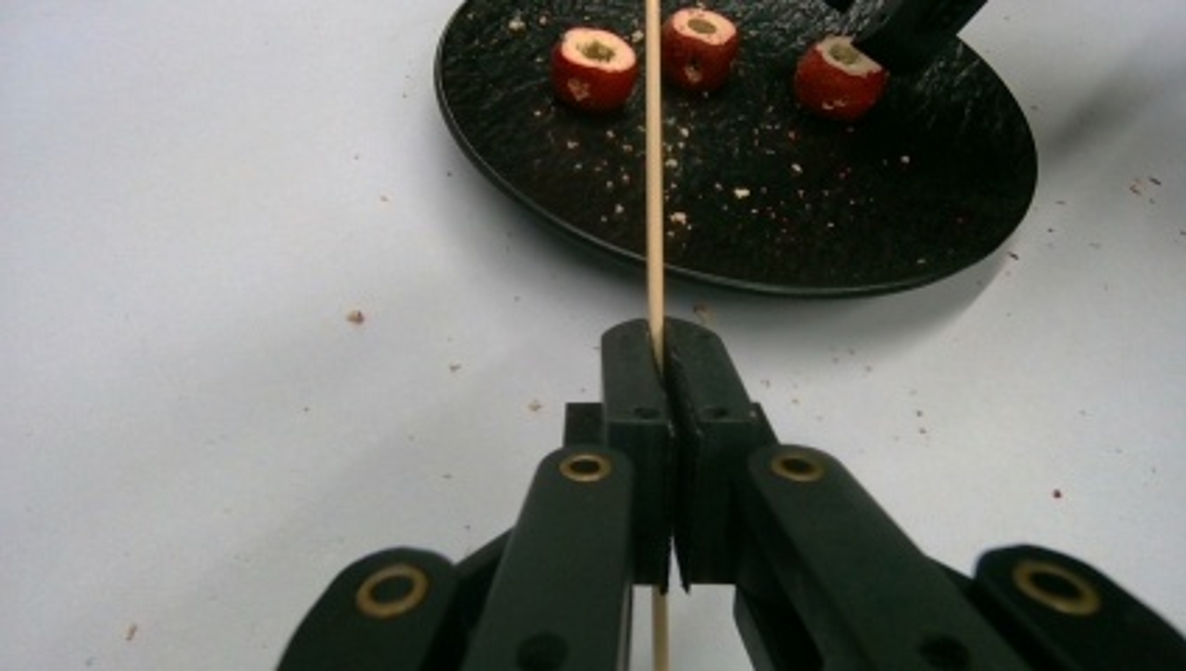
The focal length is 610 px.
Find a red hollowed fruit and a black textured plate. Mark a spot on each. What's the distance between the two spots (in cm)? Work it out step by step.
Red hollowed fruit: at (843, 76), depth ~ 21.2 cm
Black textured plate: at (820, 208), depth ~ 19.4 cm
Offset across the image ~ 5.2 cm
Depth offset = 21.2 - 19.4 = 1.8 cm
Distance = sqrt(offset across the image**2 + depth offset**2) = sqrt(5.2**2 + 1.8**2) = 5.5 cm
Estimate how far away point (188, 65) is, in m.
0.23
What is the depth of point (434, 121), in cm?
22.0
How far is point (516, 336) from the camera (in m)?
0.17
